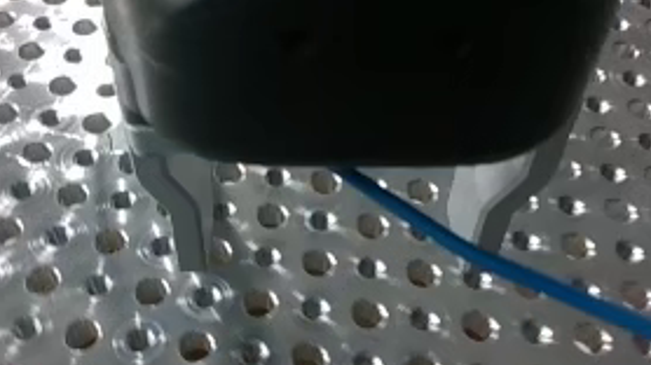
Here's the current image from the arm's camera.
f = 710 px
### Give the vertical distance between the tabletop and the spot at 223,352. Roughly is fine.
0 centimeters

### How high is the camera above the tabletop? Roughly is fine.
16 centimeters

